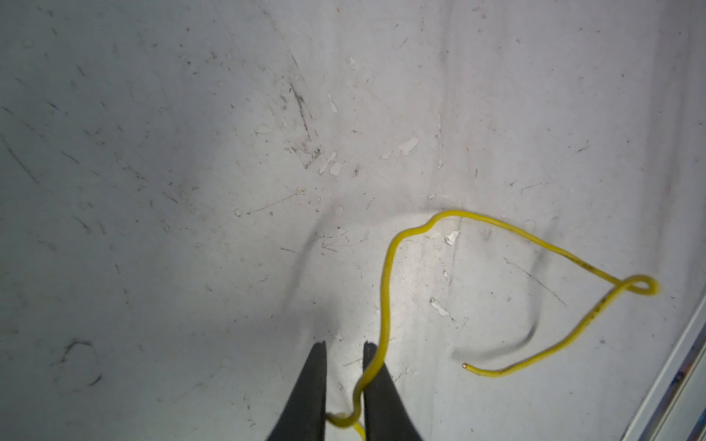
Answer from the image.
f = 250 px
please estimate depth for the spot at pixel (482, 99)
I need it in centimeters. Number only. 11.9
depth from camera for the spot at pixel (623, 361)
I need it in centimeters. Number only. 13.5
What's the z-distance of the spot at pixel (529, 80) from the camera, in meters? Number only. 0.120
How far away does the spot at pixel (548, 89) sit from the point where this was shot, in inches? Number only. 4.8
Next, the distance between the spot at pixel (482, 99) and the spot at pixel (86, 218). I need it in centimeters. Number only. 18.5
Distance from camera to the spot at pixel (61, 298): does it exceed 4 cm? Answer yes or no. Yes.
